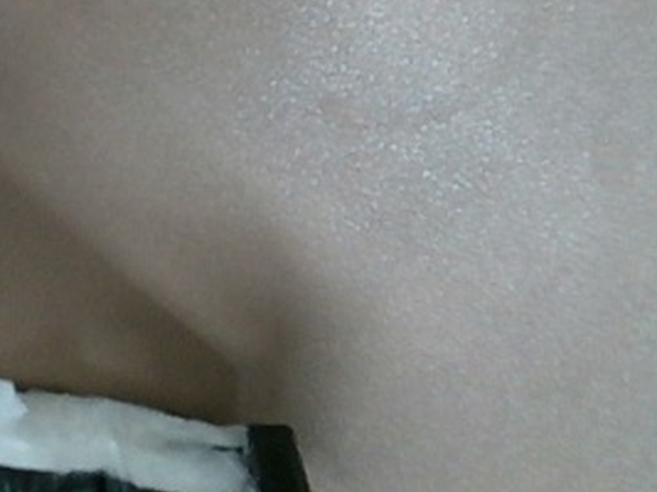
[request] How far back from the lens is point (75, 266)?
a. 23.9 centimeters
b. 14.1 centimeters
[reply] b
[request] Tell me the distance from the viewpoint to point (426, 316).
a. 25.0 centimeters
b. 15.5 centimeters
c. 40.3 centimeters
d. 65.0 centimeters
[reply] b
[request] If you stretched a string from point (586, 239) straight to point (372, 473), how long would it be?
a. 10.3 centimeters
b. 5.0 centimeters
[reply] b
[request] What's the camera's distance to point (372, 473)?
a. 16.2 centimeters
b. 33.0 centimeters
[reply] a
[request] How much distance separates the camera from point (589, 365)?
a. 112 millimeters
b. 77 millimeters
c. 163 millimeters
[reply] c
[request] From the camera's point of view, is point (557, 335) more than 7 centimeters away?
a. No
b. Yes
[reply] b
